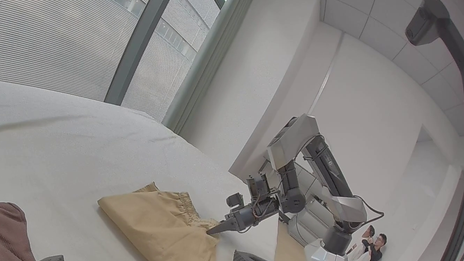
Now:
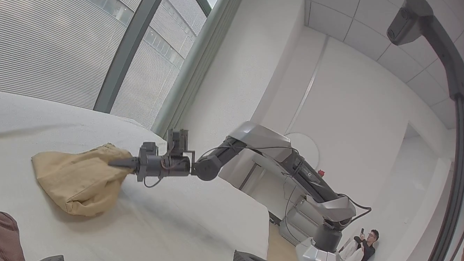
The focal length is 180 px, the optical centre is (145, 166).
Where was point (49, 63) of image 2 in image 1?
[61, 55]
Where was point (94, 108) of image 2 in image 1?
[105, 100]
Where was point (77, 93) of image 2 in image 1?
[89, 86]
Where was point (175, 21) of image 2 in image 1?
[188, 13]
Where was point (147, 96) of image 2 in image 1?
[159, 89]
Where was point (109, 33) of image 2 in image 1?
[120, 25]
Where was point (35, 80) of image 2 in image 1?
[46, 72]
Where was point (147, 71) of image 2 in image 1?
[159, 63]
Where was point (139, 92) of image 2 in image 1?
[151, 85]
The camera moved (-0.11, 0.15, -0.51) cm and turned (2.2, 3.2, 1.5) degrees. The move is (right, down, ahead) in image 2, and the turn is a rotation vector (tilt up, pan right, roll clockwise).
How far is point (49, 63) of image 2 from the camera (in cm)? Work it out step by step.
Match in image 1: (61, 55)
Lens distortion: too large to triangulate
Estimated depth ≈ 108.6 cm
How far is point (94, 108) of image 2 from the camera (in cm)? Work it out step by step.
Match in image 1: (105, 100)
Lens distortion: small
Without the rotation = (105, 100) rotated by (-2.2, -3.2, -1.5) degrees = (93, 108)
Shift in x = 93 - 94 = -1 px, too small to triangulate
Estimated depth ≈ 157.9 cm
